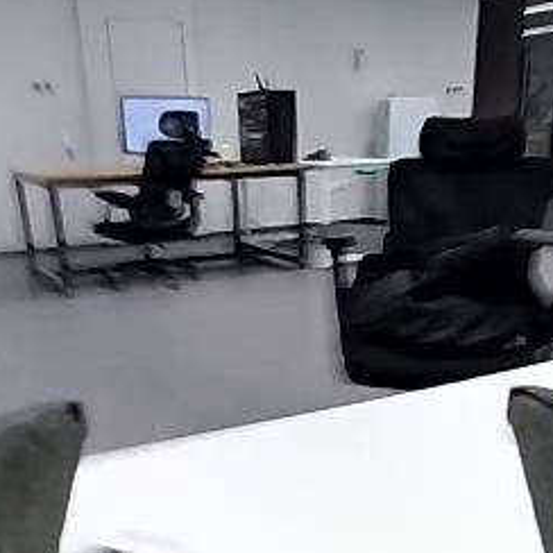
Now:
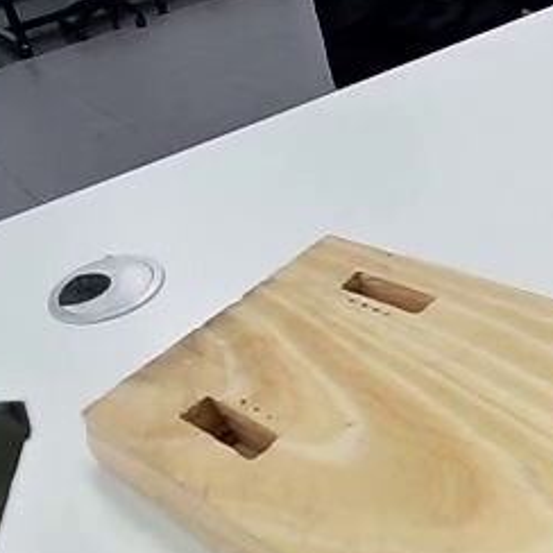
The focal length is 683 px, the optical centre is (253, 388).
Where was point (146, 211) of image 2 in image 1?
[174, 489]
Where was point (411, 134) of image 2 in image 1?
[433, 456]
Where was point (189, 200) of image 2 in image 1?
[217, 485]
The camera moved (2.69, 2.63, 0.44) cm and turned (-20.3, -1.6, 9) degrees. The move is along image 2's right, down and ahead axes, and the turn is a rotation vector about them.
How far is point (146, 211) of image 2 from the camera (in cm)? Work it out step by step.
Match in image 1: (174, 489)
Lens distortion: small
Without the rotation = (174, 489) rotated by (20.3, 1.6, -9) degrees = (190, 255)
Shift in x = 190 - 146 = 44 px
Pixels from centre = 190 - 253 = -63 px
Depth = (focal length × move right - pixels from centre × move ahead) / shift = (683 × 2.69 - (-63) × 0.44) / 44 = (1837.27 - (-27.72)) / 44 = 1864.99 / 44 = 42.4 cm
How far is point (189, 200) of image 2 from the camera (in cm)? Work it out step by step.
Match in image 1: (217, 485)
Lens distortion: small
Without the rotation = (217, 485) rotated by (20.3, 1.6, -9) degrees = (232, 244)
Shift in y = 244 - 200 = 44 px
Pixels from centre = 244 - 388 = -144 px
Depth = (focal length × move down - pixels from centre × move ahead) / shift = (683 × 2.63 - (-144) × 0.44) / 44 = (1796.29 - (-63.36)) / 44 = 1859.65 / 44 = 42.3 cm
